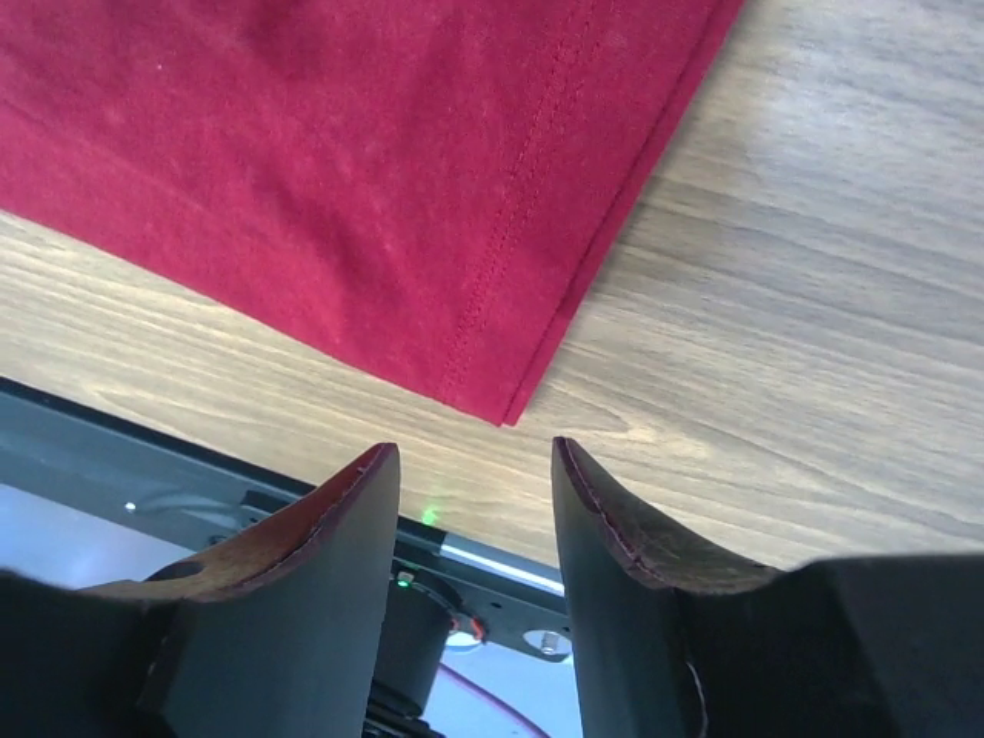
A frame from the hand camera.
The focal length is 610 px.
Along the tool axis, the red cloth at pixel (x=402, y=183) sits beyond the tool tip by 6 cm.
Measured against the claw, the red cloth lies left.
